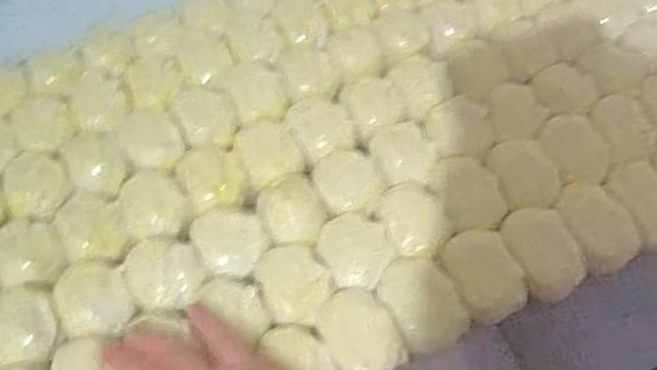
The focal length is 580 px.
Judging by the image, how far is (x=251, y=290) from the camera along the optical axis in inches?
15.90

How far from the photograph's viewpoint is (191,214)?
436 mm

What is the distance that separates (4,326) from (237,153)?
0.660 ft

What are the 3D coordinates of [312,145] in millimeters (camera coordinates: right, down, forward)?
(-12, -32, 459)

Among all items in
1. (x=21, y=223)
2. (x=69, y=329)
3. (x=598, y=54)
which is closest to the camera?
(x=69, y=329)

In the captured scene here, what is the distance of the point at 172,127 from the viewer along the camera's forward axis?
469 millimetres

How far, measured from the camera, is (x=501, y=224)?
16.41 inches

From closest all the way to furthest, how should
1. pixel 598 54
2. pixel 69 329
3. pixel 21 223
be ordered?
pixel 69 329
pixel 21 223
pixel 598 54

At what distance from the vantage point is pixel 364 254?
16.30 inches

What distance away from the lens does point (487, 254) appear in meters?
0.409

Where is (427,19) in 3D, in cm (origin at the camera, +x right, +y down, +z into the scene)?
(8.7, -14.5, 50.3)

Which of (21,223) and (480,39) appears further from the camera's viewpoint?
(480,39)

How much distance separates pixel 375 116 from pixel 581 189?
166mm

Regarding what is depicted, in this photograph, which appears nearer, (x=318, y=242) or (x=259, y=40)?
(x=318, y=242)

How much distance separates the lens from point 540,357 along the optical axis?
1.330ft

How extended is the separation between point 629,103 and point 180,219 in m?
0.364

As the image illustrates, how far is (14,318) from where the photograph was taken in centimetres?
39.7

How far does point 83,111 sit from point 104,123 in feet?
0.077

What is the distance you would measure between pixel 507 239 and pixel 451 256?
4.3 centimetres

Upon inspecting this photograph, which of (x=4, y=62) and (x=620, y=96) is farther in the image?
(x=4, y=62)

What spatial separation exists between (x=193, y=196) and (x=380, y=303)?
0.534 feet

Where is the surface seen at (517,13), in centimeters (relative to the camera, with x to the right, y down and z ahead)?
(16.7, -15.2, 50.7)

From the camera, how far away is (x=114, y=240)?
0.430 m
